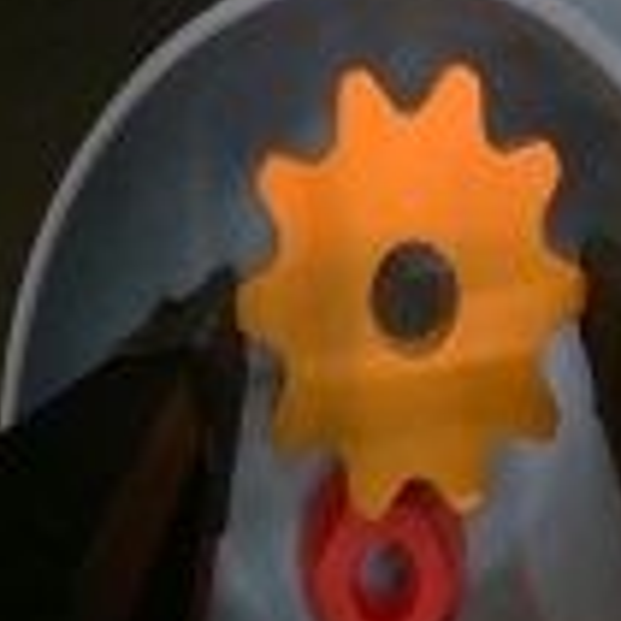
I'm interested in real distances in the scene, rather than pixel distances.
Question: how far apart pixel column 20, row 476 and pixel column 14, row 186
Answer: Roughly 0.126 m in a straight line.

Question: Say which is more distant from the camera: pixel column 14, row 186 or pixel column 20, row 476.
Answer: Probably pixel column 14, row 186.

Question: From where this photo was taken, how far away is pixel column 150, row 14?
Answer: Somewhere near 0.202 m.

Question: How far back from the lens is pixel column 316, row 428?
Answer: About 0.134 m.

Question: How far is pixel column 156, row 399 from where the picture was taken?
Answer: About 0.104 m from the camera.

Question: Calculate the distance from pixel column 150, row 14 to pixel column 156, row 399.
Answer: The distance is about 0.114 m.

